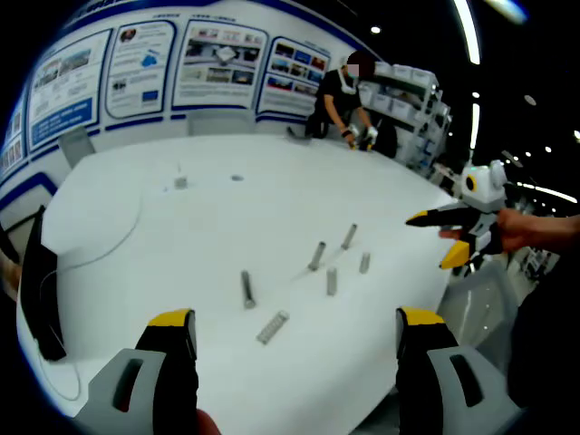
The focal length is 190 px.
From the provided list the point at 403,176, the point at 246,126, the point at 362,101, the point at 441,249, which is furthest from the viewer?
the point at 362,101

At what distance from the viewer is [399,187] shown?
0.904m

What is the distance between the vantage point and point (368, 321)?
258 millimetres

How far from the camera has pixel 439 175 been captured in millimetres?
4208

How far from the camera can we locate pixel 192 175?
1.655ft

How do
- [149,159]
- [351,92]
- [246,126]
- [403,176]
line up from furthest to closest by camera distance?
[351,92]
[403,176]
[246,126]
[149,159]

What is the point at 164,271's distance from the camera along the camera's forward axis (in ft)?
0.805

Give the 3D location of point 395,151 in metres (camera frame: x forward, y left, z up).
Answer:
(2.089, -1.301, 0.892)

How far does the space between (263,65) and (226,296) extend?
2.398 metres

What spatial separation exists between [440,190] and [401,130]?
123.7cm

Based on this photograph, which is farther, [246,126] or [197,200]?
[246,126]

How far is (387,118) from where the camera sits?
6.920ft

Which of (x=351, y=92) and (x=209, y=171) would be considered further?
(x=351, y=92)

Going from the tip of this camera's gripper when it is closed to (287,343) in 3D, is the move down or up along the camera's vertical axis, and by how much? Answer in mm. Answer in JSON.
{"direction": "down", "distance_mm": 98}

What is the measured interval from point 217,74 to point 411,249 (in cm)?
222.0

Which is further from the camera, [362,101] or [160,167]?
[362,101]

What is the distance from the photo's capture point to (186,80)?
4.304ft

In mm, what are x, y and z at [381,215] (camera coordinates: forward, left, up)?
(565, -281, 21)

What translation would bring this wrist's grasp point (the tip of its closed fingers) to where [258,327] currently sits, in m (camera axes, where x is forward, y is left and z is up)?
(0.106, 0.049, -0.080)

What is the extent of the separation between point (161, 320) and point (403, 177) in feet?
4.626

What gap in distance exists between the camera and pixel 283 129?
7.897 ft

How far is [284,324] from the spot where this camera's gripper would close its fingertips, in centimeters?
14.4

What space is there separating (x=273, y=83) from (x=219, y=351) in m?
2.515

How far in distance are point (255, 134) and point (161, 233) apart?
96.6 centimetres

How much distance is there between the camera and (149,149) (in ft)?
2.033

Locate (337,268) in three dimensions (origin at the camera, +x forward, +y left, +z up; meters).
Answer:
(0.342, -0.082, -0.086)

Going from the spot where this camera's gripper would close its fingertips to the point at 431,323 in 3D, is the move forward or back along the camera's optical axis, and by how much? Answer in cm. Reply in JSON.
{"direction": "back", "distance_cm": 4.7}
